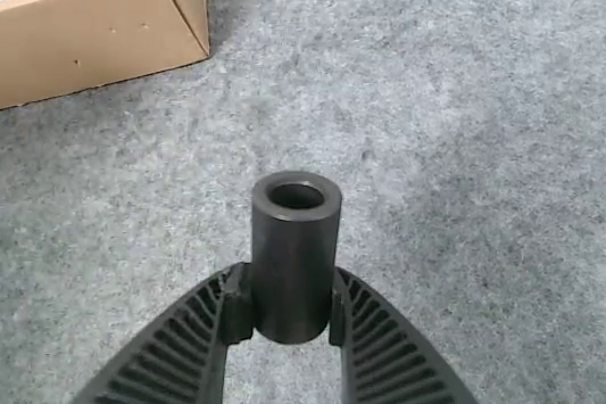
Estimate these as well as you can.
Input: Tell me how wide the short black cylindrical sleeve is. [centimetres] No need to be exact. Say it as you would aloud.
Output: two centimetres
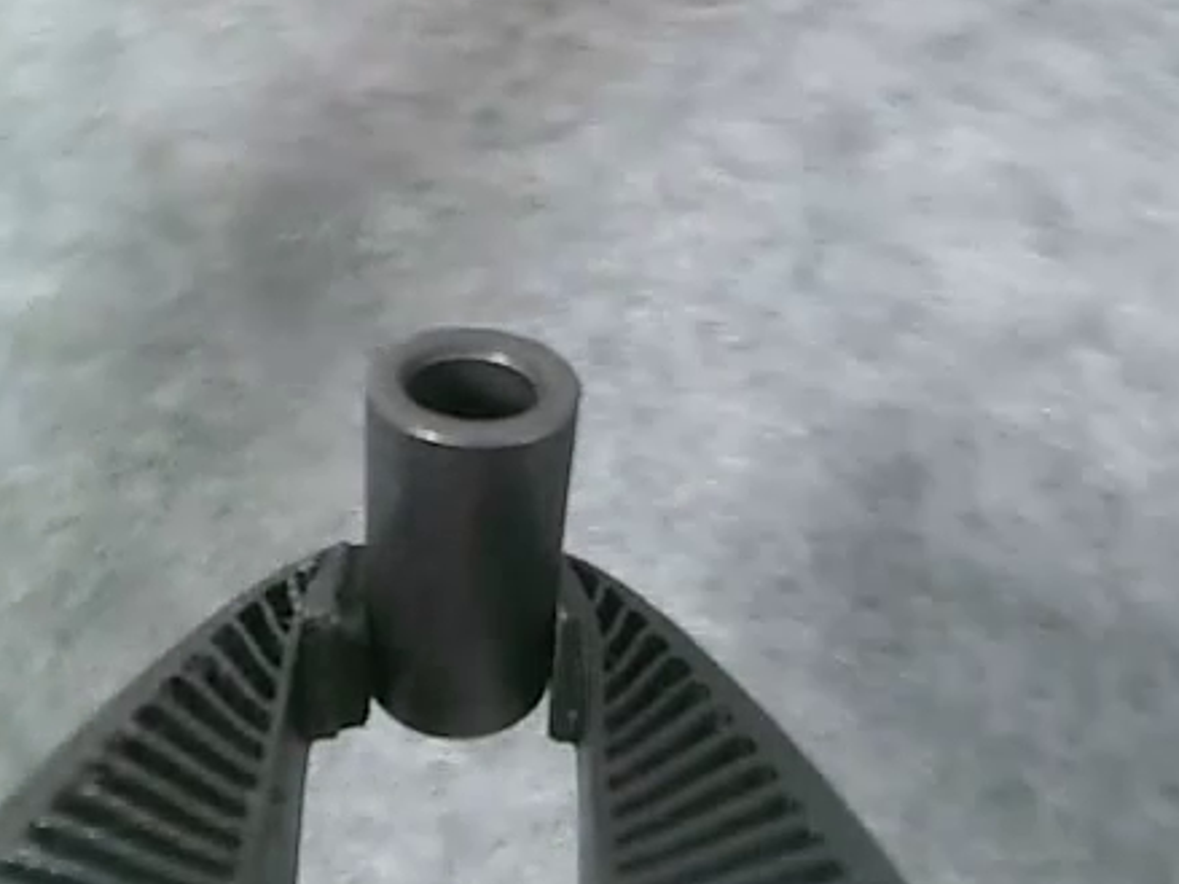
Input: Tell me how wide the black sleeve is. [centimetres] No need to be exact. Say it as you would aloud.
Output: two centimetres
